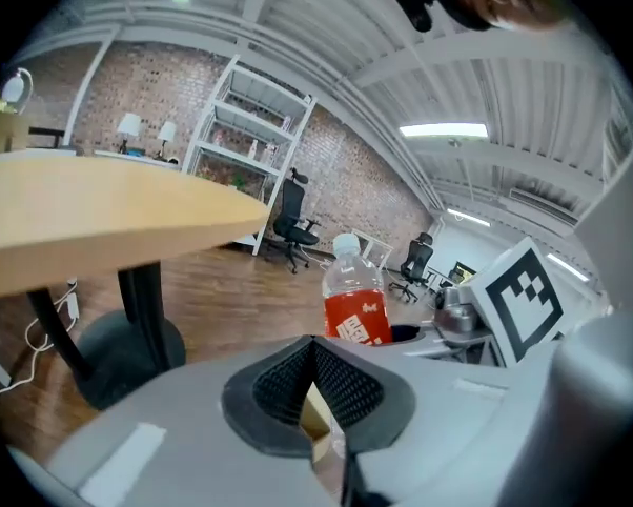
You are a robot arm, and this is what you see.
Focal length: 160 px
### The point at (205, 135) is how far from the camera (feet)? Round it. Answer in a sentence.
The depth at the point at (205, 135) is 5 feet.

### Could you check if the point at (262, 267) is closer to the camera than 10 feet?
yes

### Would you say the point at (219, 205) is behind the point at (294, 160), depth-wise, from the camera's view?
no

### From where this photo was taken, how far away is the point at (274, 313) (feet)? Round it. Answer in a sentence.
From the look of it, the point at (274, 313) is 4 feet from the camera.

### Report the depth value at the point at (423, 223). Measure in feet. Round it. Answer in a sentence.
The z-distance from the camera to the point at (423, 223) is 15 feet.

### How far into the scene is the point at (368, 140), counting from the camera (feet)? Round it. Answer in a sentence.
Measured from the camera, the point at (368, 140) is 8 feet away.

